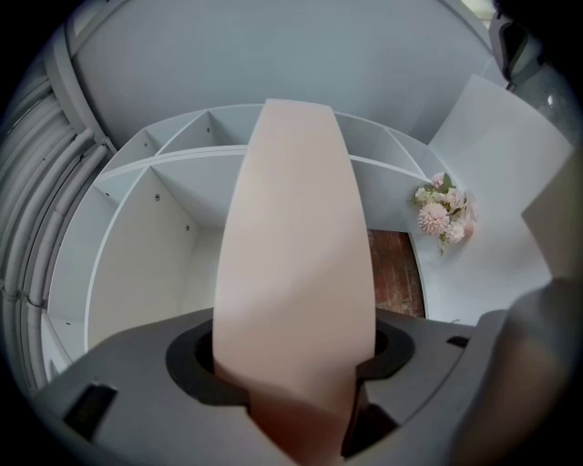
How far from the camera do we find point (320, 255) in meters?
0.061

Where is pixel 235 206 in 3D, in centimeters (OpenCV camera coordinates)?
(-3.0, -1.4, 6.6)

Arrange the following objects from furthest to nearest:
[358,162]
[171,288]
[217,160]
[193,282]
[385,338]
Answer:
[193,282] > [171,288] > [358,162] > [217,160] > [385,338]

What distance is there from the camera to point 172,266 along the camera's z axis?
0.861 feet

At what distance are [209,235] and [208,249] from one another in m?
0.047

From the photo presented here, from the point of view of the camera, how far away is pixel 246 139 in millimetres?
408

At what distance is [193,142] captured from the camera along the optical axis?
286 millimetres

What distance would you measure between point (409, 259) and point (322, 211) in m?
0.635

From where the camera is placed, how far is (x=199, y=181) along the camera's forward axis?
227 millimetres

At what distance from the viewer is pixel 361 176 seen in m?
0.239

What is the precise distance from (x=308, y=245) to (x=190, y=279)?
39.4 cm

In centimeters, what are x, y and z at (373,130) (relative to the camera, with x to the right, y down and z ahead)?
(26.7, -34.9, 36.2)

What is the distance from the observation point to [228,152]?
18.8cm

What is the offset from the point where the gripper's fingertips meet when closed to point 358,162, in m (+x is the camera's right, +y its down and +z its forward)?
(0.106, -0.179, 0.104)

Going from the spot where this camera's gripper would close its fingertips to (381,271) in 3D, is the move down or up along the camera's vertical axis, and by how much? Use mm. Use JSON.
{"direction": "down", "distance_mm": 84}

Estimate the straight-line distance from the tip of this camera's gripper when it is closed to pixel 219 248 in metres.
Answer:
0.330

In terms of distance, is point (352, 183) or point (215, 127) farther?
point (215, 127)

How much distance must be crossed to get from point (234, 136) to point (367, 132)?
45.2 centimetres

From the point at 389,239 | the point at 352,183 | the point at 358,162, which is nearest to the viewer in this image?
the point at 352,183

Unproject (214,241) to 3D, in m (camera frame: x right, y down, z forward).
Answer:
(-0.229, 0.023, 0.368)

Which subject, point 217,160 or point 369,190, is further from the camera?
point 369,190

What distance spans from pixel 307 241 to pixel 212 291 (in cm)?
35.3

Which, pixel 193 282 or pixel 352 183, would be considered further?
pixel 193 282

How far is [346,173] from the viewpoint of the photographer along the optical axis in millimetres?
79

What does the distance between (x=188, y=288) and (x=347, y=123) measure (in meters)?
0.674

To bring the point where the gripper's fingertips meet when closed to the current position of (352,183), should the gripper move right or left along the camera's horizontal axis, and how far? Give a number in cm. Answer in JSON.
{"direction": "right", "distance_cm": 2.7}

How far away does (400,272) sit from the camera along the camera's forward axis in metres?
0.446
